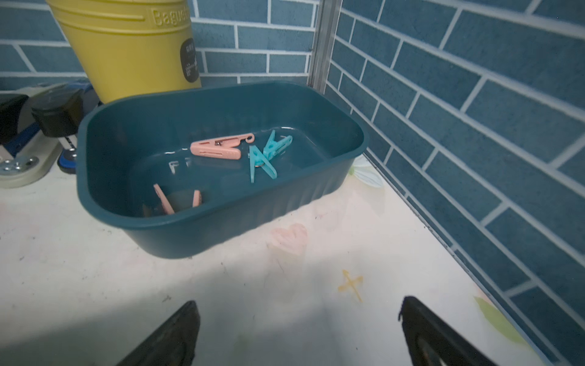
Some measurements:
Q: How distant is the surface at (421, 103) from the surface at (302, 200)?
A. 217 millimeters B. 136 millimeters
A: A.
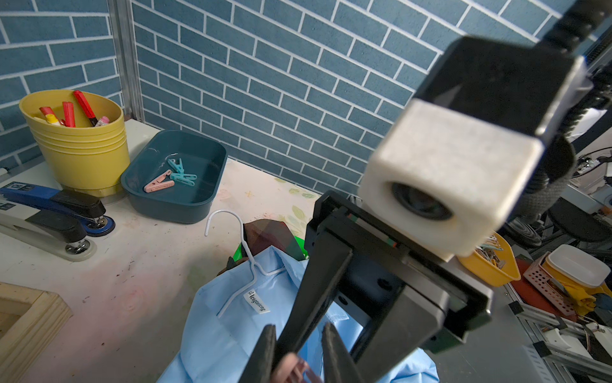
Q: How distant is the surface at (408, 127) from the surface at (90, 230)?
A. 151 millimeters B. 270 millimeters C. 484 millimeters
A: C.
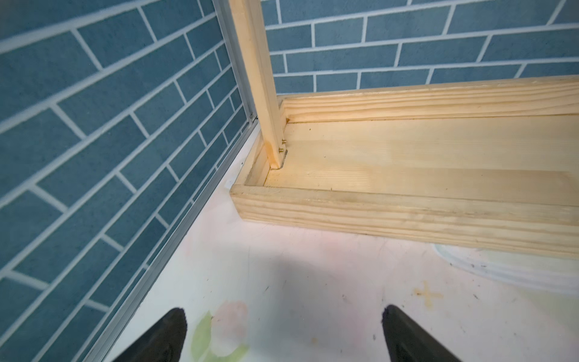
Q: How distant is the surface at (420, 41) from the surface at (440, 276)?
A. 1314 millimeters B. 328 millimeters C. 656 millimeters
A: B.
